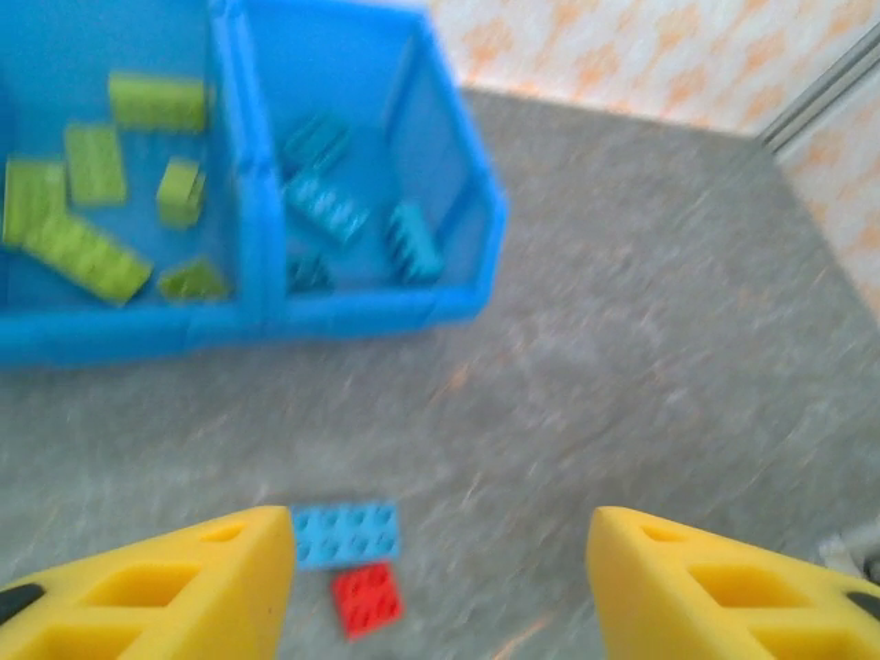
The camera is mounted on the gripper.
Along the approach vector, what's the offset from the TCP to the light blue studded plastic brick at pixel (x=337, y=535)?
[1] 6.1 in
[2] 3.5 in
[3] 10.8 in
1

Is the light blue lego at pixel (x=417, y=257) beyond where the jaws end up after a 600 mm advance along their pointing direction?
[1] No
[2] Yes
1

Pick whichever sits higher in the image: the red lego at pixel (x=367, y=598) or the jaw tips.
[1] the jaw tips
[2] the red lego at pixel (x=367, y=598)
1

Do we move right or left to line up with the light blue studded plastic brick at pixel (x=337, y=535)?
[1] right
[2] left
2

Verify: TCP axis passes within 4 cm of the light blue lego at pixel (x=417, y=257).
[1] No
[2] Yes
1

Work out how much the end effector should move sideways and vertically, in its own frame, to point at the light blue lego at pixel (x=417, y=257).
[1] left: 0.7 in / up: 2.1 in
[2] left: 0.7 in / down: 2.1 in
2

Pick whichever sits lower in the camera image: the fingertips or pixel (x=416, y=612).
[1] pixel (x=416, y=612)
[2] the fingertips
1

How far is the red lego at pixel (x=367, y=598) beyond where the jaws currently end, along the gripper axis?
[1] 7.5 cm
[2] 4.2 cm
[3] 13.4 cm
3

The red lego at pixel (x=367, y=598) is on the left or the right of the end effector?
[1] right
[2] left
2

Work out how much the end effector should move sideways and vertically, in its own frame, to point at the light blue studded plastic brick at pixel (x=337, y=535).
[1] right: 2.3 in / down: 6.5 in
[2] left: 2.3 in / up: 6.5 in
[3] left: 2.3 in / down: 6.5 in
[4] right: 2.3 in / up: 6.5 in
3

